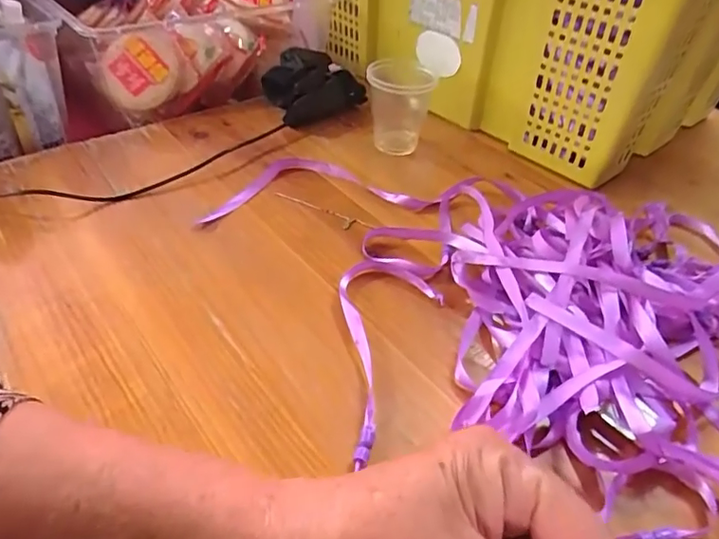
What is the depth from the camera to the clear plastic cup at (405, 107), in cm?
52.8
